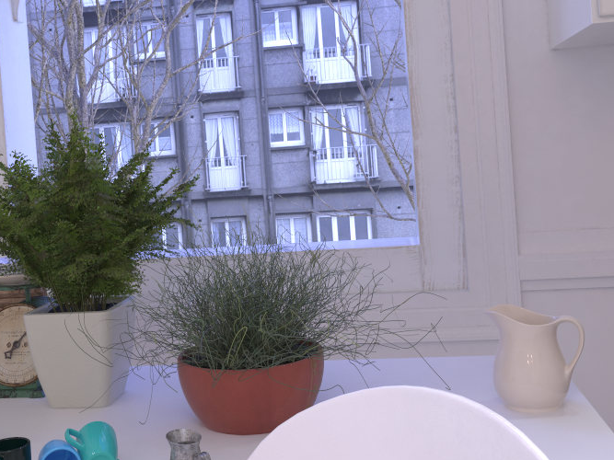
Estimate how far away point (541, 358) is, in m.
1.233
